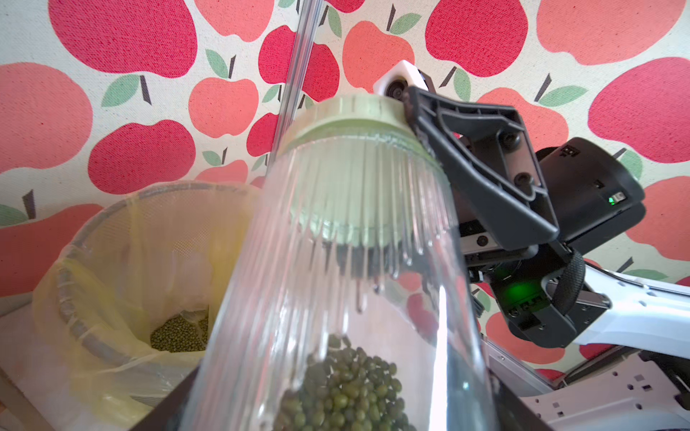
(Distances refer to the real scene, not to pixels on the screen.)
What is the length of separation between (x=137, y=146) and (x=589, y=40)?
2.696 ft

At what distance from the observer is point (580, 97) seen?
0.445 meters

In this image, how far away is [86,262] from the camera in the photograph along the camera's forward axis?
0.253 m

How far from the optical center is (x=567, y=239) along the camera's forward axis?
0.502 ft

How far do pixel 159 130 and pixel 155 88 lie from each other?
0.074 metres

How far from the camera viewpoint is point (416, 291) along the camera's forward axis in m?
0.064

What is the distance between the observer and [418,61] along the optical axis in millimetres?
537

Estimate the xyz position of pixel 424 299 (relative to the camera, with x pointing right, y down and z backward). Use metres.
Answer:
(0.022, 0.022, -0.064)

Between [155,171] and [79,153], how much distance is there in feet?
0.407

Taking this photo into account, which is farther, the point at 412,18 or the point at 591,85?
the point at 412,18

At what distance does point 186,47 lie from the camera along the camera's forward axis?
44.0 cm

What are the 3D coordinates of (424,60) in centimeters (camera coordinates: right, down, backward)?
(18.6, -31.2, -53.3)

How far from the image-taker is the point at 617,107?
1.411ft

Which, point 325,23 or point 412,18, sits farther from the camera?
point 325,23

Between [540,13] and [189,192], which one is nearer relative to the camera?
[189,192]

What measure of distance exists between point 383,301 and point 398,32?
2.062 ft

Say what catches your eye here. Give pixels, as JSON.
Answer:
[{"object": "mung beans", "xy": [347, 388]}, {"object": "yellow liner", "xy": [111, 261]}, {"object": "wide ribbed clear jar", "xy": [336, 261]}]

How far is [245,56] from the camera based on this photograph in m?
0.553
